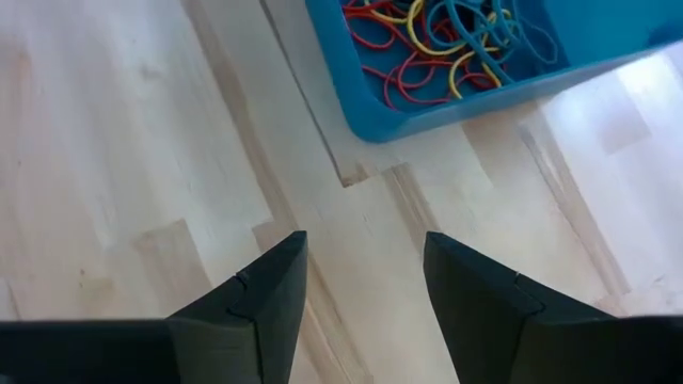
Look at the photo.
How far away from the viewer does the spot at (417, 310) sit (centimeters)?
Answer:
Approximately 19.8 cm.
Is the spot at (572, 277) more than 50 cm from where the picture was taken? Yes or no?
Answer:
No
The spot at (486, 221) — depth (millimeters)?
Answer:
It's 214 mm away.
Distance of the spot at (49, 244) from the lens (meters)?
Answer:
The spot at (49, 244) sits about 0.177 m away.
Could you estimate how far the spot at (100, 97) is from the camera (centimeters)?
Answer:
I'd say 19.4 cm.
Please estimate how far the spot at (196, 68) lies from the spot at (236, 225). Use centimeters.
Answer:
approx 9.7 cm
